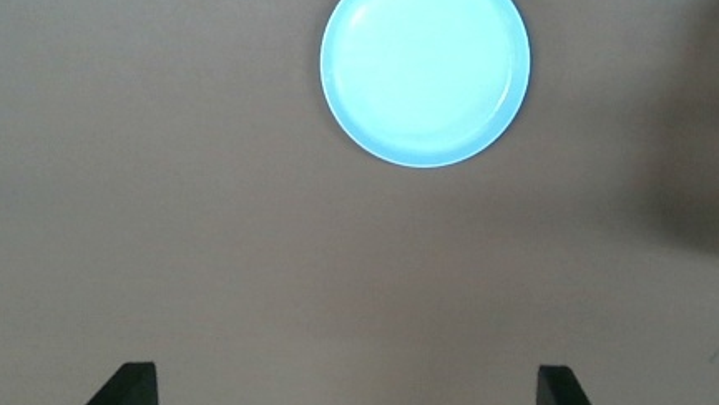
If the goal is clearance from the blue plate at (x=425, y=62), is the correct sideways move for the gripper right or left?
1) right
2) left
2
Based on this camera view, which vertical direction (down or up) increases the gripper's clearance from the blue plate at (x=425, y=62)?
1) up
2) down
2
